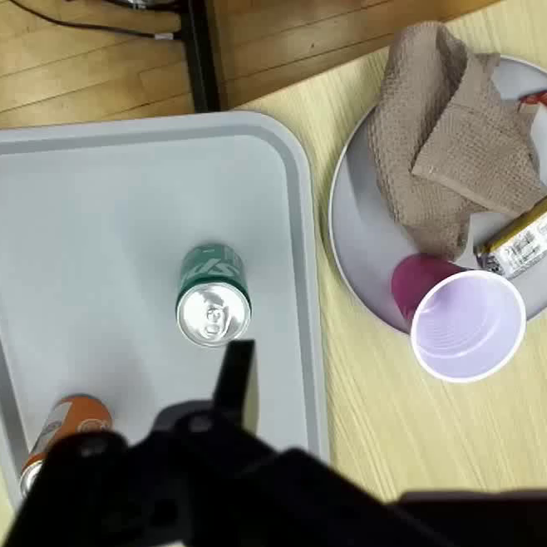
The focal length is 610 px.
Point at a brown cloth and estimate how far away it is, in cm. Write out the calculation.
Position in the image: (454, 152)
Opposite edges: (390, 49), (496, 210)
Size in the image = √((496 − 390)² + (210 − 49)²) = 193 px
True size ≈ 15.9 cm
Depth = focal length × true size ÷ size in the image = 610 × 15.9 ÷ 193 = 50.3 cm
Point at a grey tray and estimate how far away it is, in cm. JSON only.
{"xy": [77, 204], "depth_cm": 51.1}
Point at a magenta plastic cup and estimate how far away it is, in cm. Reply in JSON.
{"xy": [461, 306], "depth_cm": 54.1}
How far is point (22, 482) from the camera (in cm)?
47.2
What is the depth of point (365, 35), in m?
1.204
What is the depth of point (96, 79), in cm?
114.6
